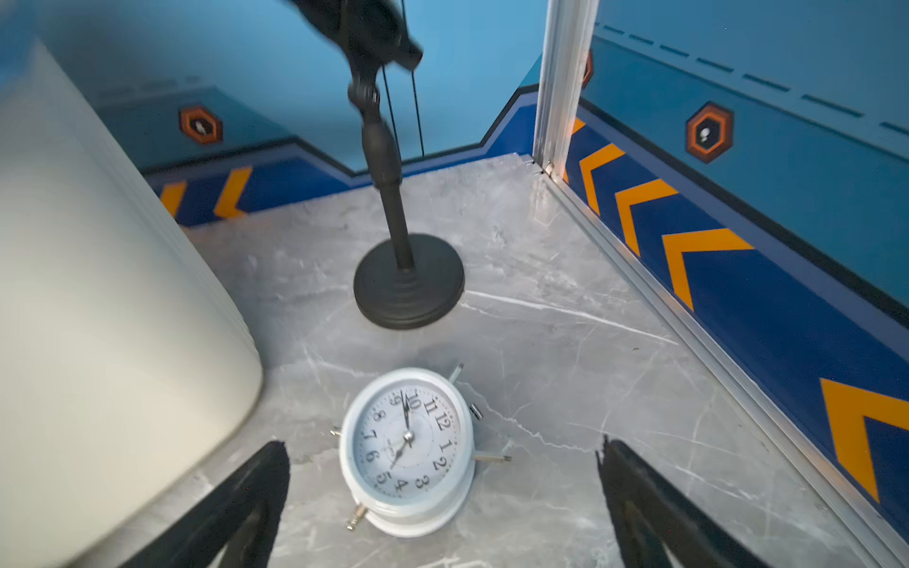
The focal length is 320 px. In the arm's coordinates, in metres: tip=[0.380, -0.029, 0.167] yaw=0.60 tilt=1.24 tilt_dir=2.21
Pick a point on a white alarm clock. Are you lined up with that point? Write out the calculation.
White alarm clock: pixel (408, 456)
Spot straight below the gripper: (471, 535)
Offset right in the image ≈ -0.033 m
Offset up in the image ≈ 0.033 m
Image right, in the arm's axes = (cos(yaw), sin(yaw)) = (cos(0.60), sin(0.60)) = (0.825, 0.565)
Image up, in the arm's axes = (-sin(yaw), cos(yaw)) = (-0.565, 0.825)
Move = offset right × image right + offset up × image up = -0.033 × (0.825, 0.565) + 0.033 × (-0.565, 0.825) = (-0.046, 0.009) m
Target = tip + move = (0.380, -0.029) + (-0.046, 0.009) = (0.334, -0.020) m
Distance to move = √((-0.046)² + 0.009²) = 0.047 m
Lined up (within 0.02 m)? 0.047 ≥ 0.02, so no
